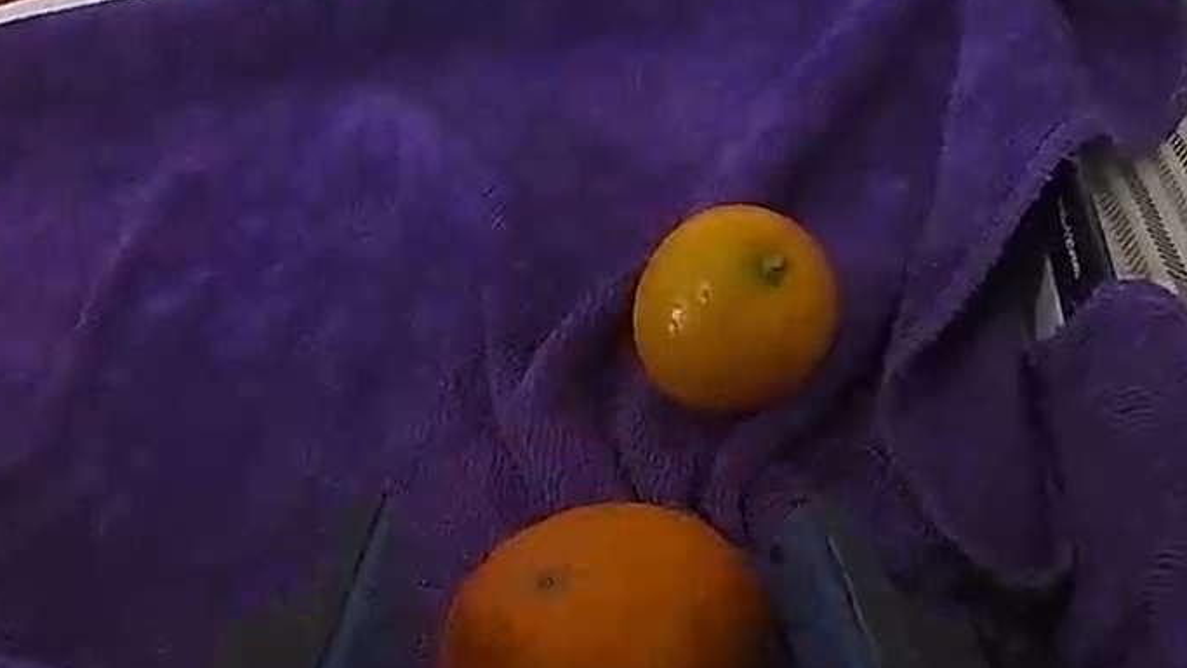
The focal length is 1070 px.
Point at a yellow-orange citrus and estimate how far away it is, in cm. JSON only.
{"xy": [734, 307], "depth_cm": 16.4}
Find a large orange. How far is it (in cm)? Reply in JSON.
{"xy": [607, 632], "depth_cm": 11.8}
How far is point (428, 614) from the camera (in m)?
0.158
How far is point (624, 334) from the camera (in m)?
0.190
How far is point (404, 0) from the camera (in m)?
0.274
